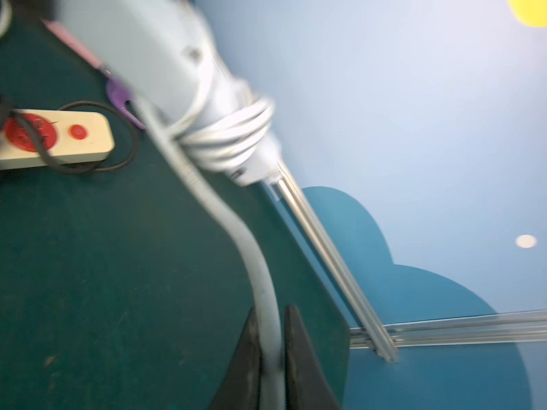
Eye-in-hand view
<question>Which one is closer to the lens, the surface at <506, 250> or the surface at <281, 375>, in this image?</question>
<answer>Looks like the surface at <281, 375>.</answer>
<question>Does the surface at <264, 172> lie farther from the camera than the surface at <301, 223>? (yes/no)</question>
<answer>no</answer>
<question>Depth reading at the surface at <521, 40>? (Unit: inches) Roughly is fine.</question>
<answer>I'd say 12 inches.</answer>
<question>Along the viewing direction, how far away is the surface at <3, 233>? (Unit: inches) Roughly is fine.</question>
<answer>About 9 inches.</answer>
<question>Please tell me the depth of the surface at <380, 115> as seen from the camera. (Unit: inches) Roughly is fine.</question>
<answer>17 inches.</answer>
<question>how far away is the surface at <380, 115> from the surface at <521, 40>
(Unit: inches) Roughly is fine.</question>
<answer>Straight line: 8 inches.</answer>
